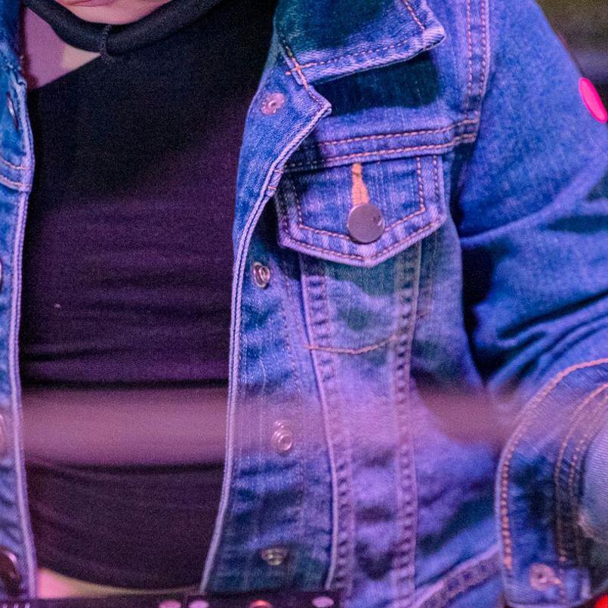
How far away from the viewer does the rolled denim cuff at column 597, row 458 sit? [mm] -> 1034 millimetres
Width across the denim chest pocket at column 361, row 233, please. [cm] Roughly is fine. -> 8 centimetres
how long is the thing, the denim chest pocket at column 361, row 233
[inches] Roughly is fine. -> 4 inches
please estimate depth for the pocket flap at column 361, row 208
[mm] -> 1081 millimetres
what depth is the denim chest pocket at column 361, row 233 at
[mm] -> 1082 millimetres
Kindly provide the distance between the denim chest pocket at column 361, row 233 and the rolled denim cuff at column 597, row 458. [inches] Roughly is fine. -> 6 inches
